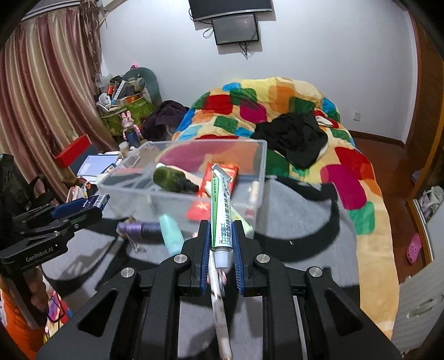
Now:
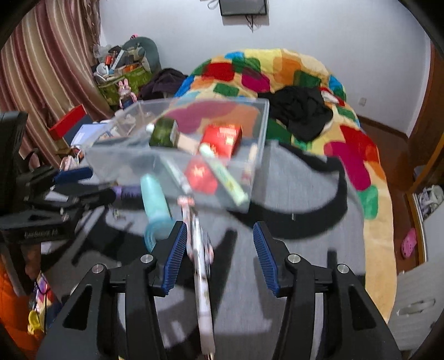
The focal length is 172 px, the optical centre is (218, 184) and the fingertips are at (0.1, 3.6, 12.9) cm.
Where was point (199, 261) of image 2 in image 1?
[215, 283]
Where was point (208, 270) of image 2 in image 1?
[222, 291]
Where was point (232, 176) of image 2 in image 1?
[237, 211]
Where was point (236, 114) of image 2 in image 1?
[235, 151]
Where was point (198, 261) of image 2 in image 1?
[214, 283]
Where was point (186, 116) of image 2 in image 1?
[190, 152]
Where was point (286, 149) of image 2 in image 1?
[282, 183]
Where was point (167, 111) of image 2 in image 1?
[171, 147]
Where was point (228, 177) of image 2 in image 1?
[234, 212]
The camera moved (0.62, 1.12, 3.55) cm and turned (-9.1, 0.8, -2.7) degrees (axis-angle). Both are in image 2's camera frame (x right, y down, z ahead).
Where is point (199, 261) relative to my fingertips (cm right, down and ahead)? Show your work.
Same point in image 1: (215, 283)
Lens distortion: too large to triangulate
Estimated depth ≈ 13.8 cm
Right of the camera ≈ -1.6 cm
Down from the camera ≈ 6.8 cm
Offset = (right, down, depth) − fingertips = (-1.6, 6.8, 13.8) − (0.1, 3.6, 12.9) = (-1.7, 3.2, 0.9) cm
Would the fingertips close on that exact spot? no
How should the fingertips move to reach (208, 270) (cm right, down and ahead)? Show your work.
Same point in image 1: (222, 291)
Lens distortion: too large to triangulate
Estimated depth ≈ 13.6 cm
Right of the camera ≈ -0.9 cm
Down from the camera ≈ 7.5 cm
Offset = (right, down, depth) − fingertips = (-0.9, 7.5, 13.6) − (0.1, 3.6, 12.9) = (-1.0, 3.9, 0.7) cm
Would the fingertips close on that exact spot? no
